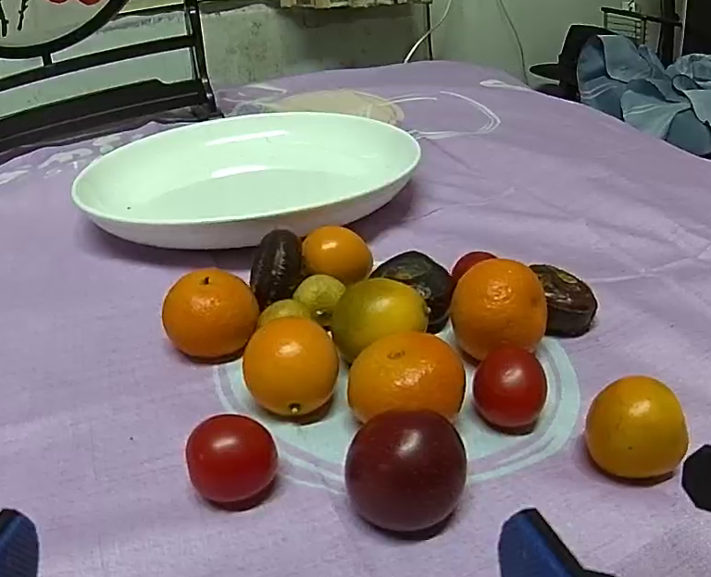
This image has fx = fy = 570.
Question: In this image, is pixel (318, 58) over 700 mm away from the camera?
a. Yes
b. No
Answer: a

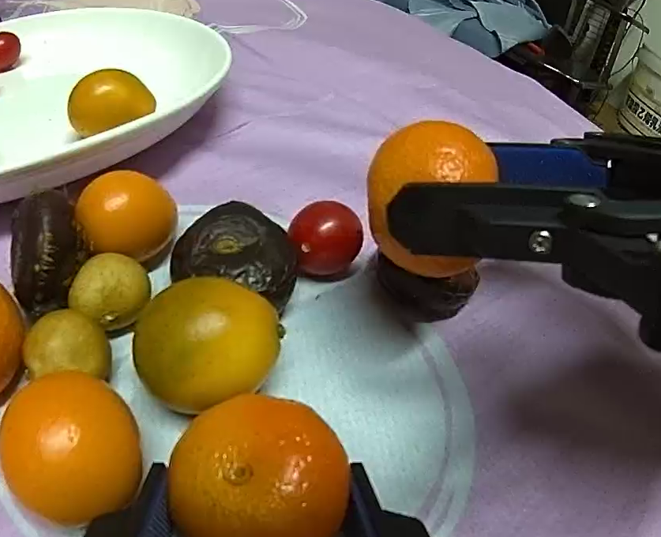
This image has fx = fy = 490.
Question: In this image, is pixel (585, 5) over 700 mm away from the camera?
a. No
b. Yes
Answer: b

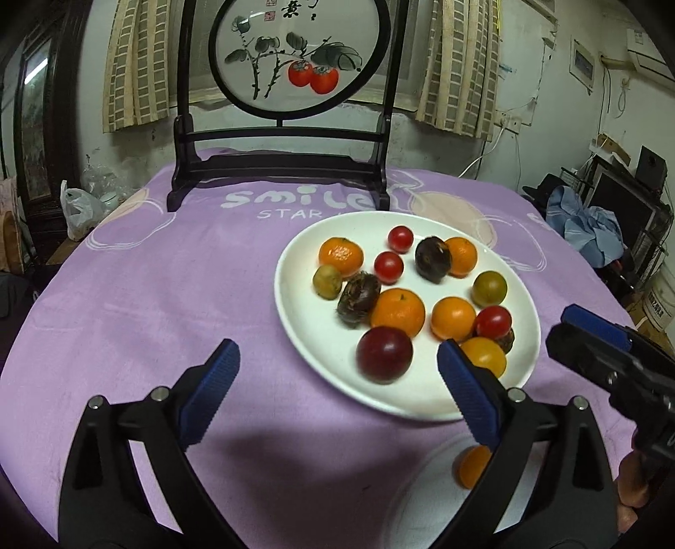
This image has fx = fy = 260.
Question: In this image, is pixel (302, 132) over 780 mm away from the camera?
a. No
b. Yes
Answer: a

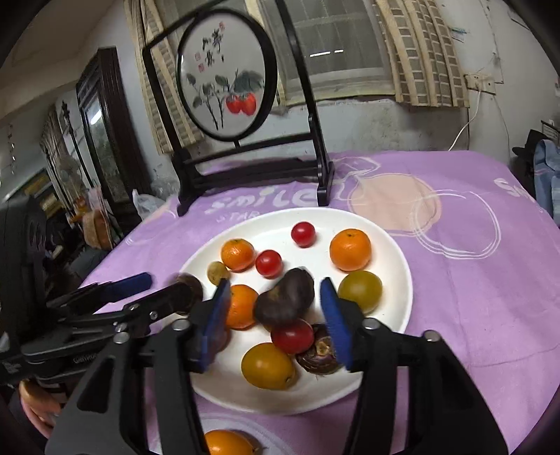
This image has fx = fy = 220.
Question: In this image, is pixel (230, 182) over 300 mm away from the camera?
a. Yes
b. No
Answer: a

